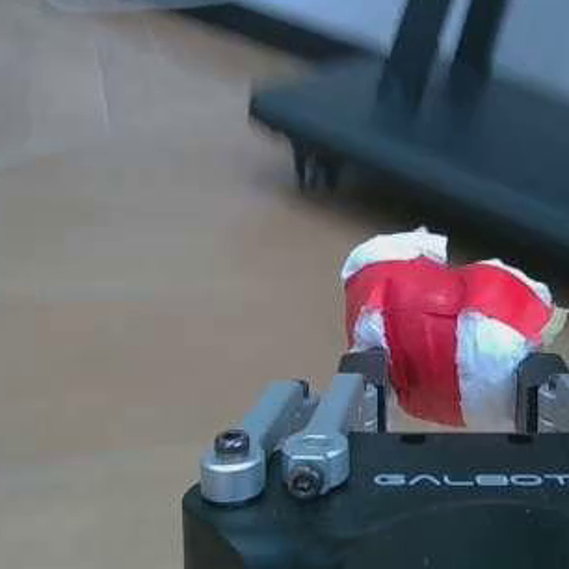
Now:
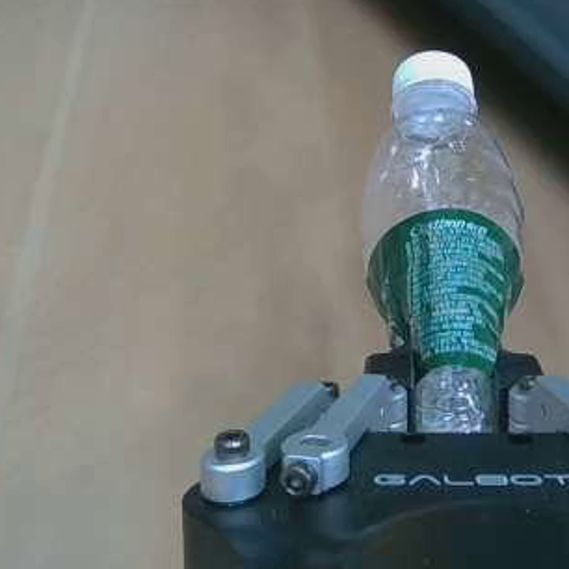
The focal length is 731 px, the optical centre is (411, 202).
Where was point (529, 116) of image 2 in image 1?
out of view
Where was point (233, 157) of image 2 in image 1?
out of view
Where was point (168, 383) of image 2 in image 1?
out of view
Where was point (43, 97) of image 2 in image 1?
out of view
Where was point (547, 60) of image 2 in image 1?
out of view
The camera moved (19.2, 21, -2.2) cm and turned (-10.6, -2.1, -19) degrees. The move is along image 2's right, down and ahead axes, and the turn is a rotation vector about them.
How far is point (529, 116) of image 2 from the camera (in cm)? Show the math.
Same point in image 1: out of view, so can't triangulate
Estimated depth ≈ 60.8 cm
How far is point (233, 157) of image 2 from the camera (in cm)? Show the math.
Same point in image 1: out of view, so can't triangulate
Estimated depth ≈ 37.4 cm
